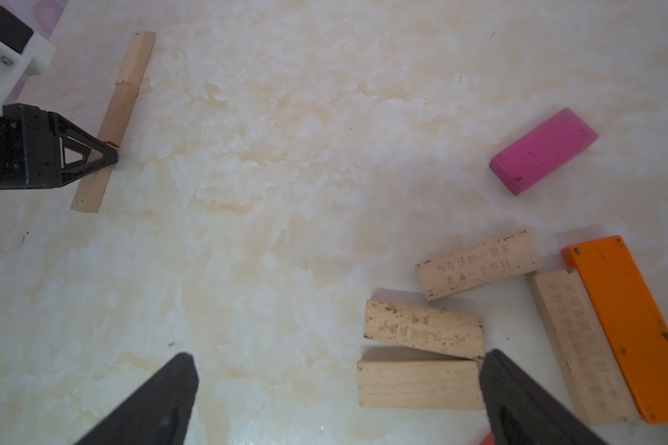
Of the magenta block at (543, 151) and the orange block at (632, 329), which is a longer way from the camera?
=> the magenta block
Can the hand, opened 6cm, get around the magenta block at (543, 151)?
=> yes
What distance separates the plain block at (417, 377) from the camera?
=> 18.8cm
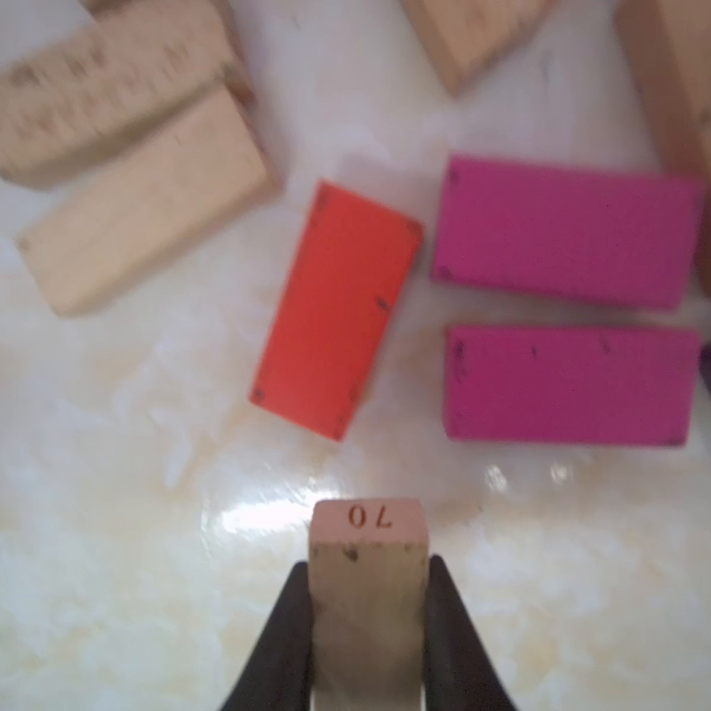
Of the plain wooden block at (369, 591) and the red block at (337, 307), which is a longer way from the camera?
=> the red block
